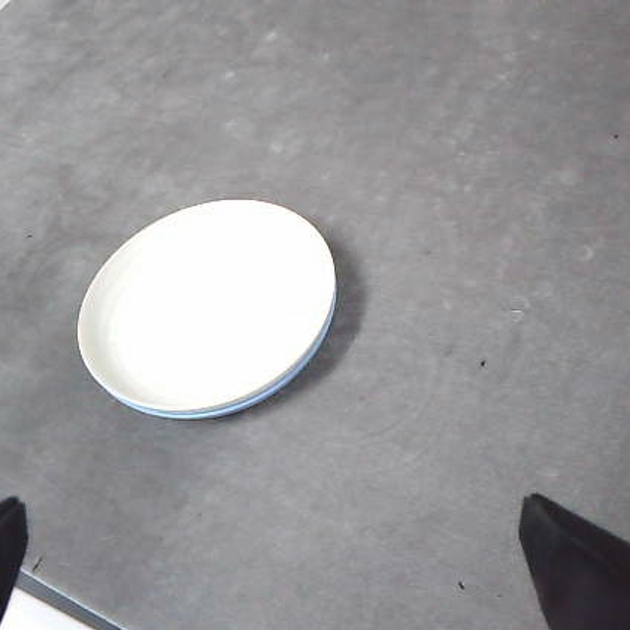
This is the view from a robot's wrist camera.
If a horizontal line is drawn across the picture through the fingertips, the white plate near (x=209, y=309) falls above it.
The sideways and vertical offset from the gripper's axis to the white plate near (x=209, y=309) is 0.050 metres to the left and 0.085 metres down.
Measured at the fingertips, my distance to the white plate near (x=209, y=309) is 0.414 metres.
